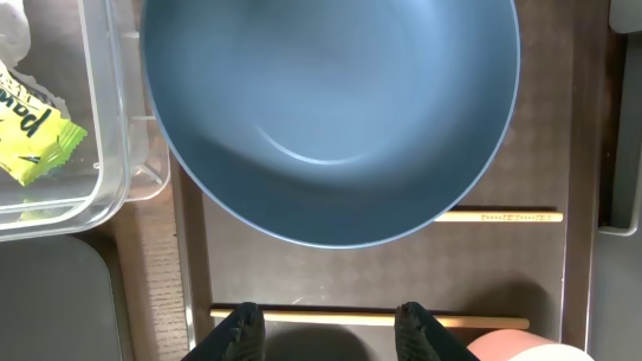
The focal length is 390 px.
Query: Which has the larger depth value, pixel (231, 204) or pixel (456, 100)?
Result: pixel (456, 100)
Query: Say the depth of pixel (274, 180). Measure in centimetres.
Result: 23.4 cm
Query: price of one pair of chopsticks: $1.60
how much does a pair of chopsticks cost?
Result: a pair of chopsticks costs $1.60.
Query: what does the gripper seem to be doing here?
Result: probably picking up or sorting tableware
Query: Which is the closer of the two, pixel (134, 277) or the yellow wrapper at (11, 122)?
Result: the yellow wrapper at (11, 122)
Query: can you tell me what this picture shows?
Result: a top-down view of a blue bowl on a brown tray with two wooden chopsticks, next to a clear plastic container holding a yellow wrapper, with dark gripper fingers at the bottom edge.
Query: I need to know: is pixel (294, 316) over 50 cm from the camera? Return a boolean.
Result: false
